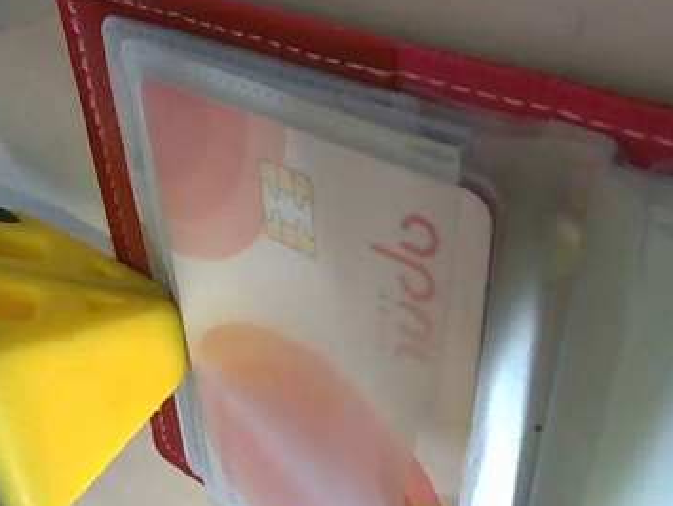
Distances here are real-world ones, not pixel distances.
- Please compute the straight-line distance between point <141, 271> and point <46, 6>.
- 1.8in
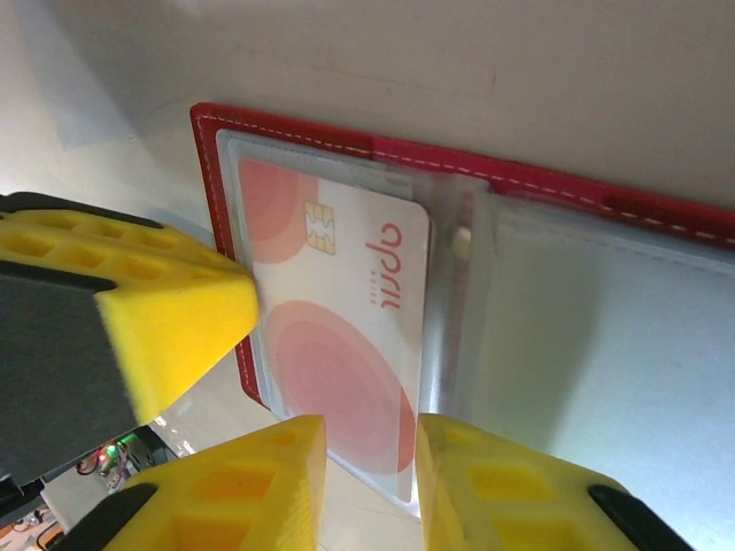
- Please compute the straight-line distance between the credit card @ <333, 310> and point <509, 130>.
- 2.3in
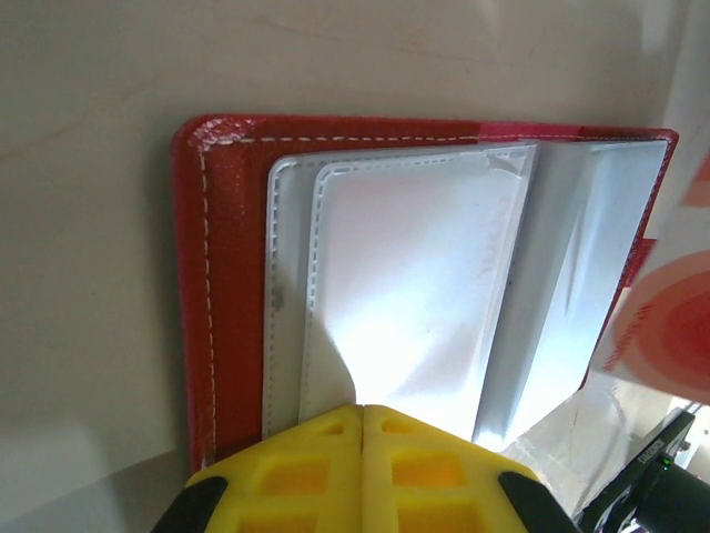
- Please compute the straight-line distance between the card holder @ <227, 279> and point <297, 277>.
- 0.4in
